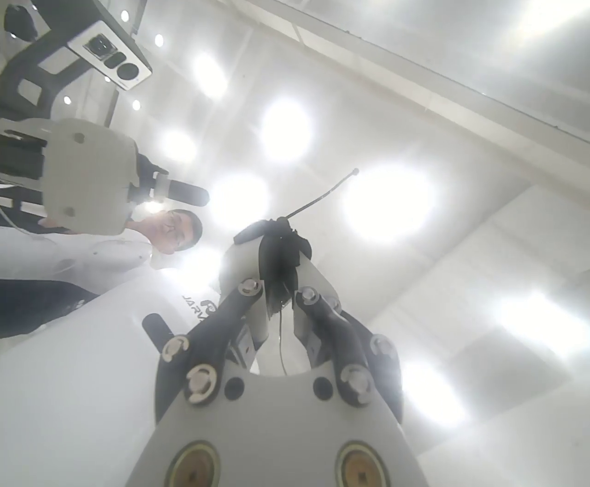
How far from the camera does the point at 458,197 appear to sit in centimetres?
433.6

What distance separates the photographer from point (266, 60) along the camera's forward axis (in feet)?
16.355

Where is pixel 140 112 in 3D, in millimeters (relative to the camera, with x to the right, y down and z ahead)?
(-3924, -3543, 5643)

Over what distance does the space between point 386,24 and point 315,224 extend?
400.6cm

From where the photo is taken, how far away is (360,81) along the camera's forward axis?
4.583 m

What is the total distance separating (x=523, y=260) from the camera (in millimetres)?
3934

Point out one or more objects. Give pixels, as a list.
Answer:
- zip tie (323, 195)

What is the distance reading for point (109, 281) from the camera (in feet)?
1.294

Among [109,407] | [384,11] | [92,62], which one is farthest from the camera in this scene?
[384,11]

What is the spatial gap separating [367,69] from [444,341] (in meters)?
6.217

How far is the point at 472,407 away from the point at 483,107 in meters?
5.700

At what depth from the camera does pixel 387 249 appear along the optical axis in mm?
5110

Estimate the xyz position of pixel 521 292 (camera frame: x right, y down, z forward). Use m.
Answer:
(4.631, 0.986, 4.001)

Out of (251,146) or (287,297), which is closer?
(287,297)

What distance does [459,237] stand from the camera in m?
4.442

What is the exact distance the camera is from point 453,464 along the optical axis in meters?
4.089

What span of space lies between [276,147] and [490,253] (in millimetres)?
5250
